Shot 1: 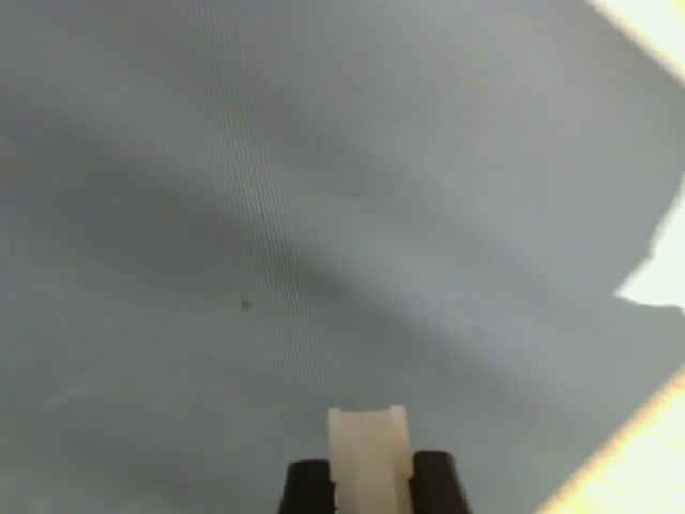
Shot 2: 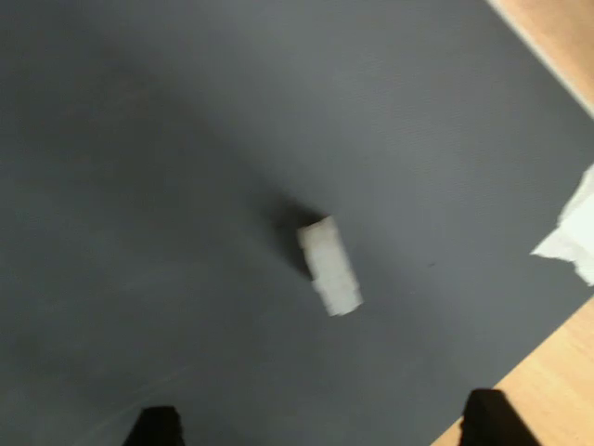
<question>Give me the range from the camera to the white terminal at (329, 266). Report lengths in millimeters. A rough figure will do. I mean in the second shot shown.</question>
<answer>181mm</answer>
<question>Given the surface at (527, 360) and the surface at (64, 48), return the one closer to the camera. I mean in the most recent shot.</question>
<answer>the surface at (64, 48)</answer>
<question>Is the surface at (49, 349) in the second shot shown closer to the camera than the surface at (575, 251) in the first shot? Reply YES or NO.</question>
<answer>NO</answer>
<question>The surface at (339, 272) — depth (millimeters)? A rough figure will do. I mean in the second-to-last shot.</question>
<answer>165mm</answer>
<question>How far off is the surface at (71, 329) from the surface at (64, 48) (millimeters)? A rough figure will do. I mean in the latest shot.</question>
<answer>96mm</answer>
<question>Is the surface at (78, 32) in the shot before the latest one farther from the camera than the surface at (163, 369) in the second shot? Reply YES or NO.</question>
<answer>NO</answer>
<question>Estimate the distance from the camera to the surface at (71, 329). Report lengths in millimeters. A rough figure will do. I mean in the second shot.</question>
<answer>202mm</answer>
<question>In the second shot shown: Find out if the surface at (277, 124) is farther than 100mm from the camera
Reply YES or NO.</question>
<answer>YES</answer>
